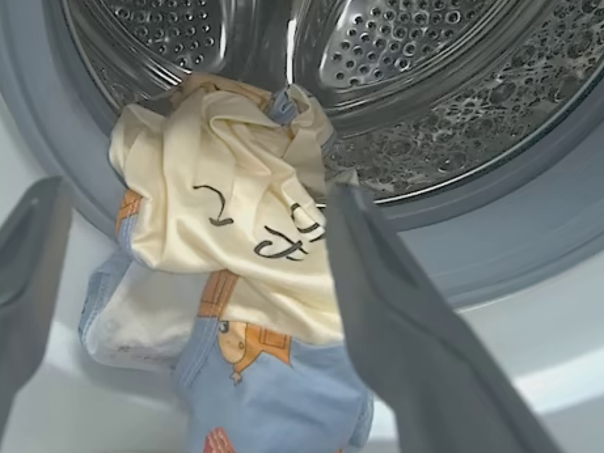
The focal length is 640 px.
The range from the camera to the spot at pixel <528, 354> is 405 mm.
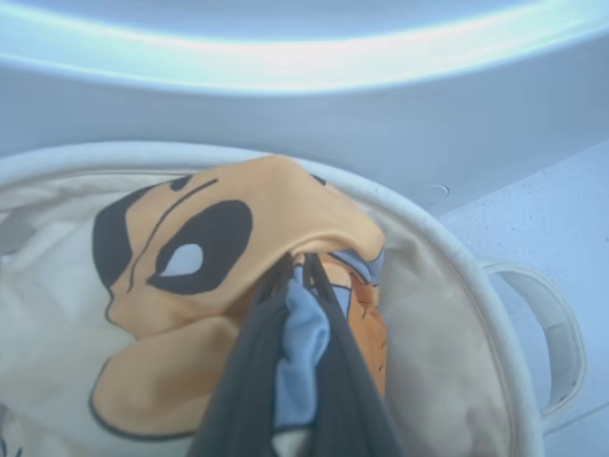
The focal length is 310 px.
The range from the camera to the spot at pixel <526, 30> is 126 mm.
